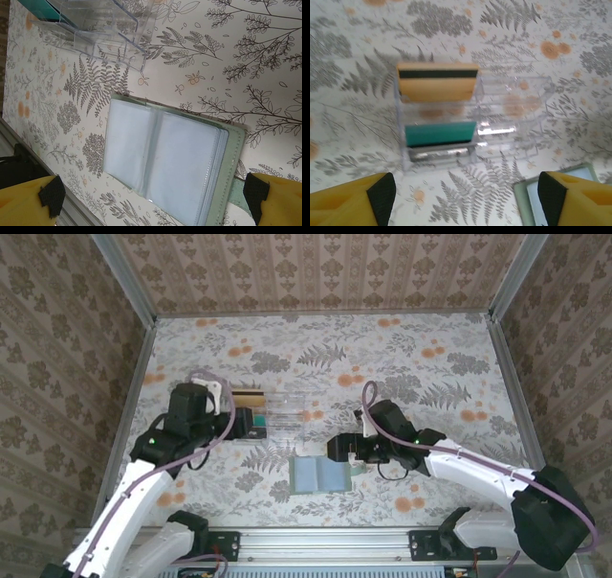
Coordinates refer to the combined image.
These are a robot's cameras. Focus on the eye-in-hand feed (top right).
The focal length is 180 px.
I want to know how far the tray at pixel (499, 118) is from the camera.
From the look of it, the tray at pixel (499, 118) is 12.5 inches from the camera.
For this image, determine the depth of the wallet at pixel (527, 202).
The distance from the camera to the wallet at pixel (527, 202) is 11.0 inches.
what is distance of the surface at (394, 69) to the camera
The z-distance from the camera to the surface at (394, 69) is 12.0 inches.
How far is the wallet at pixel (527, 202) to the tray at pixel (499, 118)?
The distance from the wallet at pixel (527, 202) to the tray at pixel (499, 118) is 5.4 inches.
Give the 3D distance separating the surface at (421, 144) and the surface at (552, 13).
The actual distance between the surface at (421, 144) and the surface at (552, 13) is close to 17.3 inches.
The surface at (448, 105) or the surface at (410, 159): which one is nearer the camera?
Weighing the surface at (448, 105) against the surface at (410, 159) for camera distance, the nearer is the surface at (410, 159).
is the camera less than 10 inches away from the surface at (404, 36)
No
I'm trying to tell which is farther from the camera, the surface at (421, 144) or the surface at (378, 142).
Between the surface at (421, 144) and the surface at (378, 142), the object deeper in the scene is the surface at (378, 142).
